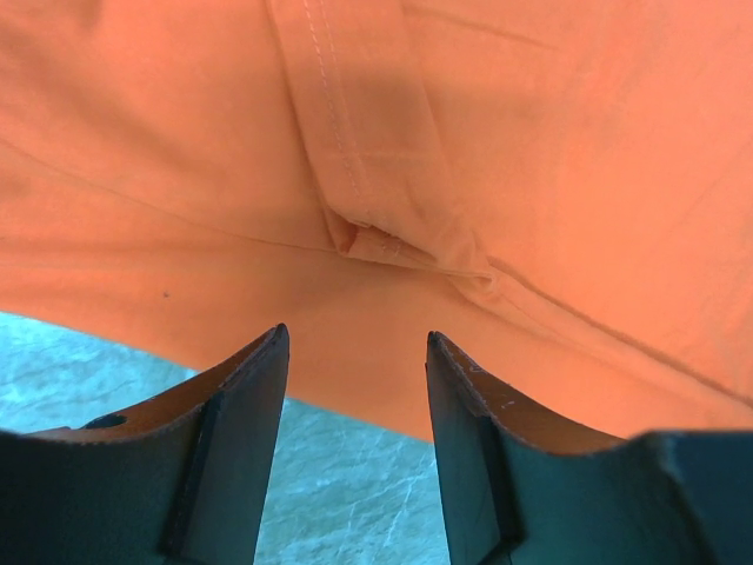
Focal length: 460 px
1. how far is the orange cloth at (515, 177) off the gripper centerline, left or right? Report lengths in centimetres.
Just about 7.1 centimetres to the right.
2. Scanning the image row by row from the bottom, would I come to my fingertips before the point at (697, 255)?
Yes.
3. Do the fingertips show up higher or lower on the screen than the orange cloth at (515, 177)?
The fingertips are lower in the photo.
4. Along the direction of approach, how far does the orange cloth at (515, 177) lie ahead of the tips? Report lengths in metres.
I'd say 0.096 metres.
